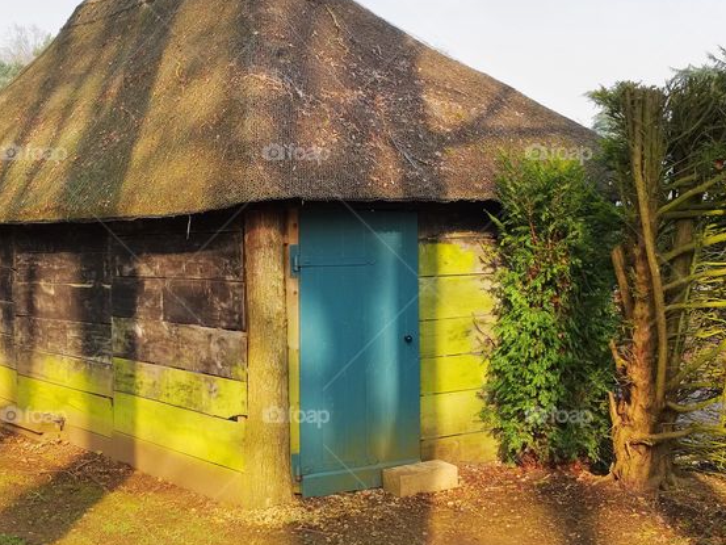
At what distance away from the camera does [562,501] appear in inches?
285

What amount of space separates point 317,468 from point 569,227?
297 cm

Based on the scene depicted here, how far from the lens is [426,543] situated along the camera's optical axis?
20.7 feet

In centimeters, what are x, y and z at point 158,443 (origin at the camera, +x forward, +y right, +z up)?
(771, -189, -157)

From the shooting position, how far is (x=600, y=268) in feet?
24.6

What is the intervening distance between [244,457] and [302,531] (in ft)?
2.42

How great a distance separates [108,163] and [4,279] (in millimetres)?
2990

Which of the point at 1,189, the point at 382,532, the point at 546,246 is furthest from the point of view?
the point at 1,189

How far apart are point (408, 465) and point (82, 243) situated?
3.94 metres

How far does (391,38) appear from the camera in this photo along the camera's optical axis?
363 inches

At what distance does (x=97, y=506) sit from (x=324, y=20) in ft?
16.6

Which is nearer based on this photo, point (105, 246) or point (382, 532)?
point (382, 532)

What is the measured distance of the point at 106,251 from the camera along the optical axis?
8.17m

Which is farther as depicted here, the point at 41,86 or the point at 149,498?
the point at 41,86

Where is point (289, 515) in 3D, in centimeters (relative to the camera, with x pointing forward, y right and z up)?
(661, -58, -187)

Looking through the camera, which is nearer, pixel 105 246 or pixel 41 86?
pixel 105 246

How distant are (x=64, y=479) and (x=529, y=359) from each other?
4.41m

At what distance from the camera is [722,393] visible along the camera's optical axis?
6.70 meters

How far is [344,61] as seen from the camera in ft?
26.4

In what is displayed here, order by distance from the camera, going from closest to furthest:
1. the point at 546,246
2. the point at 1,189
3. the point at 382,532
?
1. the point at 382,532
2. the point at 546,246
3. the point at 1,189

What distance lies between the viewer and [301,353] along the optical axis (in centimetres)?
687

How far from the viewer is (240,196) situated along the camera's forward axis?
617cm

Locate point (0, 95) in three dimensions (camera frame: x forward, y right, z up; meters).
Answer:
(12.17, -5.47, 2.68)
